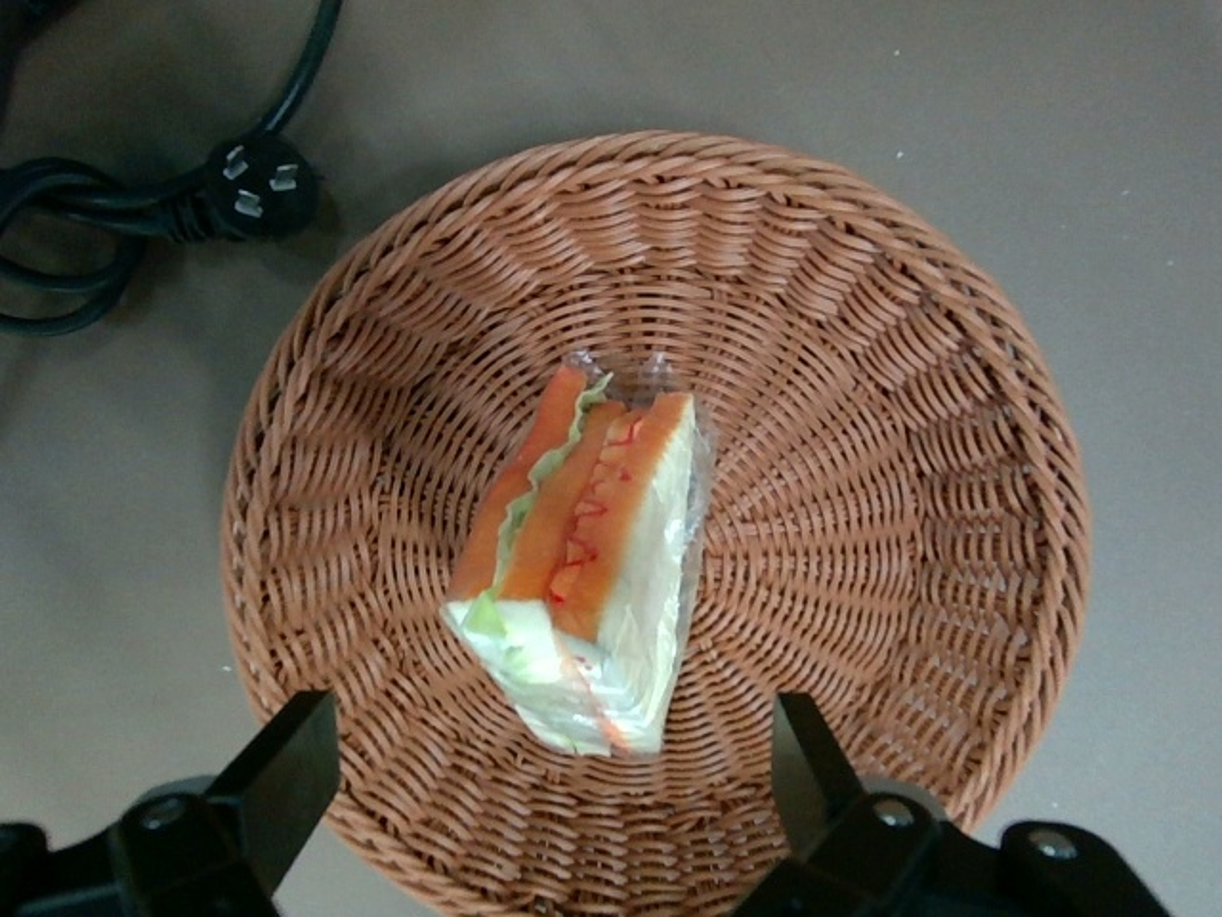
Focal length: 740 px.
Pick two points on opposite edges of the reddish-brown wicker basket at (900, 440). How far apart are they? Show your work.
Actual size ≈ 28.8 cm
Edge pixels: (222, 523), (1089, 523)
Size in the image = 1089 - 222 = 867 px
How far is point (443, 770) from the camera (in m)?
0.294
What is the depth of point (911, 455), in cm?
28.3
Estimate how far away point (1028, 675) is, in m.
0.250
